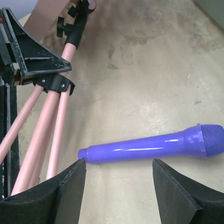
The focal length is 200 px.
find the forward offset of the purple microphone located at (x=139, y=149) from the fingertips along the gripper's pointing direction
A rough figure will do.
4 inches
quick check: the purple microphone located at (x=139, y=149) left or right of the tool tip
right
